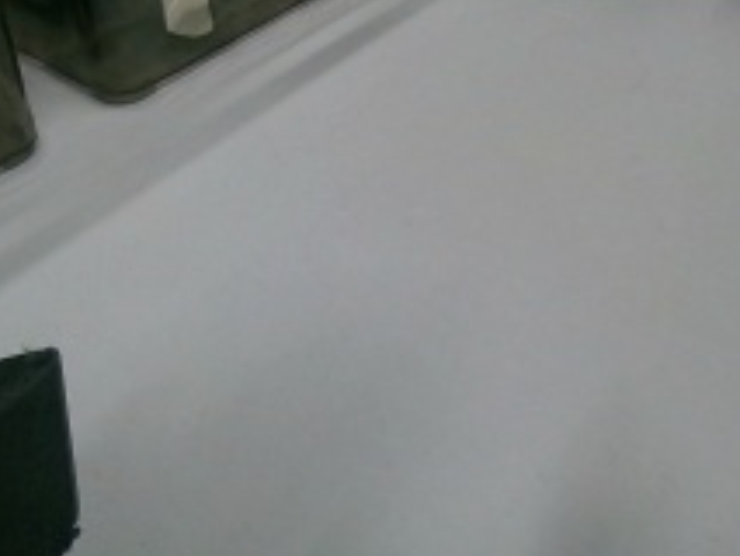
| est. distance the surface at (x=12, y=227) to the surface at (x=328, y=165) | 8 centimeters |
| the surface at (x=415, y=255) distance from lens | 19 centimeters |
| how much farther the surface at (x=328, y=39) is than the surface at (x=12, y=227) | 7 centimeters |
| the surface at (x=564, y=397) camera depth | 16 centimeters |
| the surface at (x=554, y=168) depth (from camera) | 22 centimeters |
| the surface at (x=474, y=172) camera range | 22 centimeters |
